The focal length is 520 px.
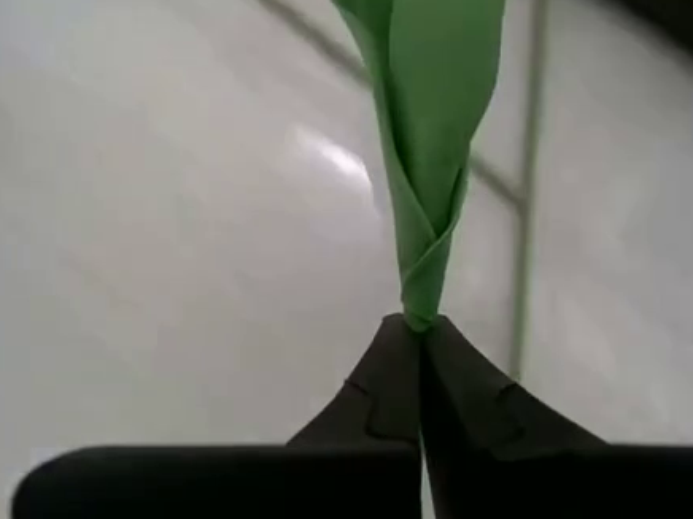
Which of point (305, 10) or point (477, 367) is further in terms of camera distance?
point (305, 10)

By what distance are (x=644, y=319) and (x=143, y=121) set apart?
0.760 feet

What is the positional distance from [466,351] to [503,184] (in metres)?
0.144

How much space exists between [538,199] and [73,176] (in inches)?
8.05

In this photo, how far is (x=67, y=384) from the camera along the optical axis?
22.9 cm

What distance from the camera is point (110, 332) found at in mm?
228

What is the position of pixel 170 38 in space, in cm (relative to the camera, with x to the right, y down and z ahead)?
(-7.9, -10.0, 23.3)

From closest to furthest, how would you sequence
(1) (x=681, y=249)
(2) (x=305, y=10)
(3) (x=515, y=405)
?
(3) (x=515, y=405) → (1) (x=681, y=249) → (2) (x=305, y=10)

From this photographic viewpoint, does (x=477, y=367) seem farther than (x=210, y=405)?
No

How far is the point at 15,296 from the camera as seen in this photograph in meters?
0.234

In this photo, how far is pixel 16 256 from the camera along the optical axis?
0.235 meters

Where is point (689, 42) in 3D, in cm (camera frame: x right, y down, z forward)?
(14.4, -9.2, 20.7)

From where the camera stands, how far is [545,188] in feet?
0.693

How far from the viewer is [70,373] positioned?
229mm

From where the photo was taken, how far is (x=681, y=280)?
0.204 m

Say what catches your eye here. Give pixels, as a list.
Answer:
- stem (412, 283)

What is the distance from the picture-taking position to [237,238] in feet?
0.737

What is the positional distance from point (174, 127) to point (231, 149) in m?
0.028
